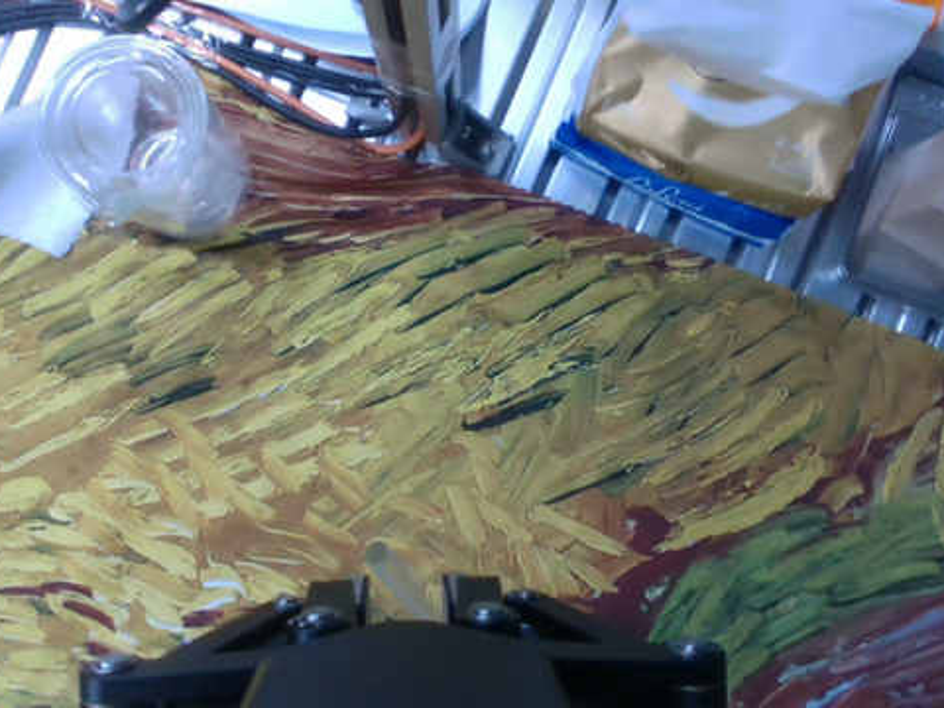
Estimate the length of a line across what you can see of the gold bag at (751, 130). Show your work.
Real span ≈ 13.1 cm
Edge pixels: (588, 92), (852, 155)
Span in the image = √((852 - 588)² + (155 - 92)²) = 271 px
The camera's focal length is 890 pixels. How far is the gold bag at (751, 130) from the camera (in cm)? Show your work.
Depth = focal length × real span / span in the image = 890 × 13.1 / 271 = 43.0 cm
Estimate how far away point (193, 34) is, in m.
0.54
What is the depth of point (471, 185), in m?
0.52
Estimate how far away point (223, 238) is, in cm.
52.9
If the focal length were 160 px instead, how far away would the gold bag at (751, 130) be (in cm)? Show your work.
Depth = focal length × real span / span in the image = 160 × 13.1 / 271 = 7.7 cm
